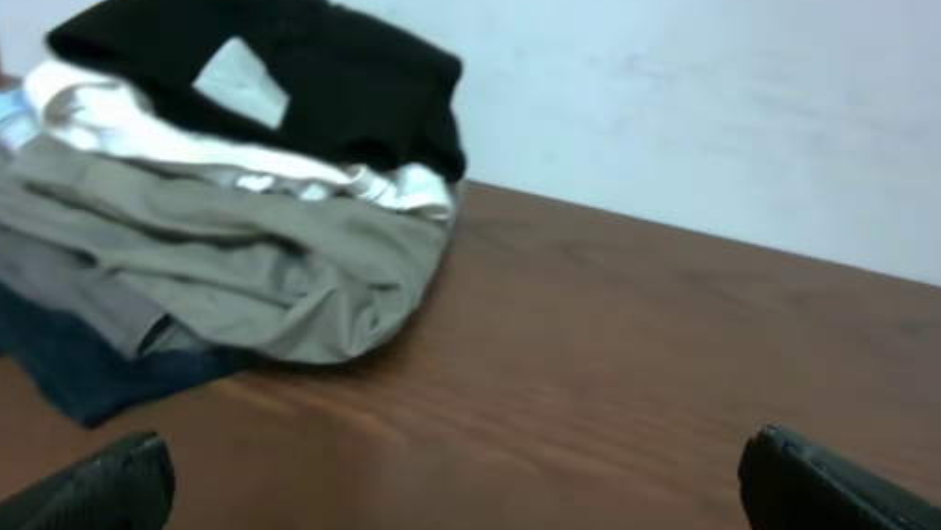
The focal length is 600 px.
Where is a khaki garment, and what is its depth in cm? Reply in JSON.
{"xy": [289, 275], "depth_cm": 30.0}
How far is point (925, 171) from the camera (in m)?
0.568
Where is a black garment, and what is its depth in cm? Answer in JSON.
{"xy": [367, 78], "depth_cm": 38.5}
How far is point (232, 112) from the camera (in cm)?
33.6
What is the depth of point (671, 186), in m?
0.603
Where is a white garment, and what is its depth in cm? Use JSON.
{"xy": [91, 110], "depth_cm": 32.4}
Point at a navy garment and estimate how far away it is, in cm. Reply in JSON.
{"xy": [95, 384], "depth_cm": 28.9}
